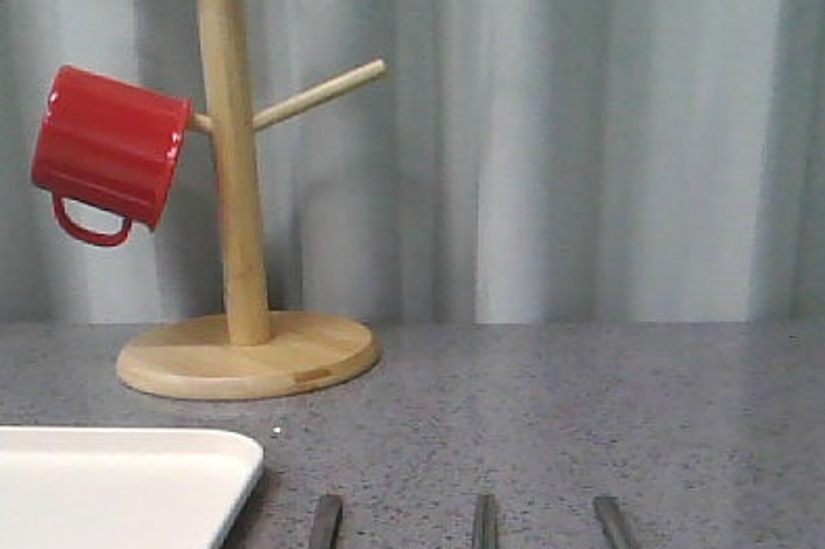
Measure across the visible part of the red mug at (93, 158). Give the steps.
True size ≈ 6.7 cm
Edges: (37, 142), (170, 180)
Size in pixels = √((170 - 37)² + (180 - 142)²) = 138 px
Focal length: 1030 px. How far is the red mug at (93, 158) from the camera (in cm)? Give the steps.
Depth = focal length · true size / size in pixels = 1030 · 6.7 / 138 = 50.0 cm
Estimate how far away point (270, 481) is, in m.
0.439
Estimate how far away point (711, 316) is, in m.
0.666
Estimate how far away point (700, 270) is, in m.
0.657
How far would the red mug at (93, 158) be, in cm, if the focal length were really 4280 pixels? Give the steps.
Depth = focal length · true size / size in pixels = 4280 · 6.7 / 138 = 207.8 cm
